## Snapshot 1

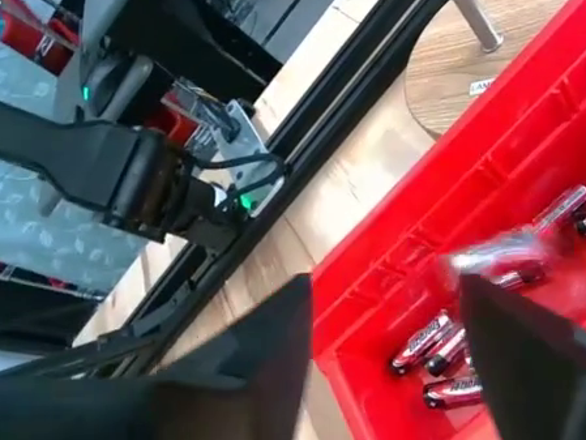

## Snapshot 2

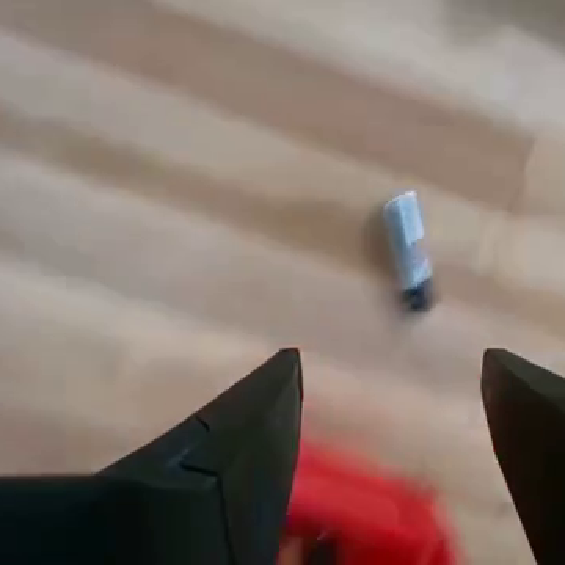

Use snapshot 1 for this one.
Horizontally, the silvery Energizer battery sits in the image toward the right.
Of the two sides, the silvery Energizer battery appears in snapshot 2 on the right.
